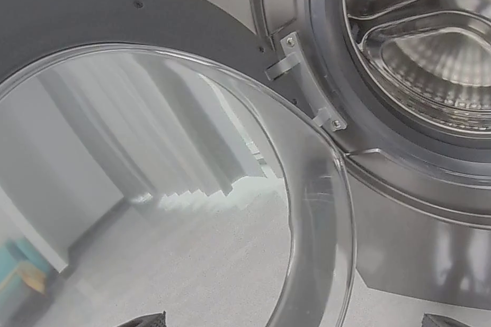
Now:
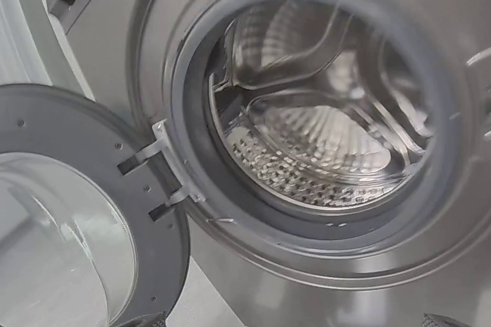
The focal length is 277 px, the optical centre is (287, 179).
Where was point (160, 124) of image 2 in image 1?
[292, 36]
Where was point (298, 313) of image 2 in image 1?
[439, 268]
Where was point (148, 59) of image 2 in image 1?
out of view
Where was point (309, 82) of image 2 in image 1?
[434, 4]
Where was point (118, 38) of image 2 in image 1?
out of view
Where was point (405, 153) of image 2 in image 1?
out of view
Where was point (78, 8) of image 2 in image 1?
out of view
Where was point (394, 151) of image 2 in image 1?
out of view
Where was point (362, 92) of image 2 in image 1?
out of view
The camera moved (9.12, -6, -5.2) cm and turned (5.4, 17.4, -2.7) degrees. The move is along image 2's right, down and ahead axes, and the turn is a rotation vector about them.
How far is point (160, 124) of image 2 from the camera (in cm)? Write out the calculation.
In image 1: (292, 36)
Lens distortion: too large to triangulate
Depth ≈ 34.5 cm
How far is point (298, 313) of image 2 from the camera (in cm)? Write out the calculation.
In image 1: (439, 268)
Lens distortion: too large to triangulate
Depth ≈ 46.9 cm
